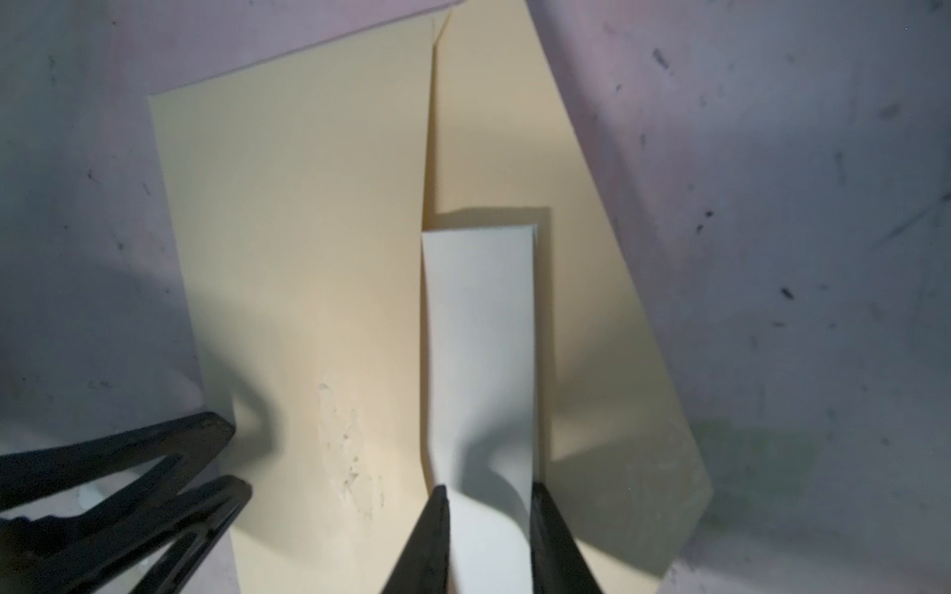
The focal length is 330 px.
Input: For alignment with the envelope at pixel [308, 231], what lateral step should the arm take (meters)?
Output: 0.052 m to the left
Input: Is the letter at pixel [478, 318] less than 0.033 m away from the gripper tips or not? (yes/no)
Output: no
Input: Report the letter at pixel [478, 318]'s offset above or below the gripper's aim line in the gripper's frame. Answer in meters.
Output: 0.044 m up
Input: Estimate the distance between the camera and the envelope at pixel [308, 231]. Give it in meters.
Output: about 0.101 m
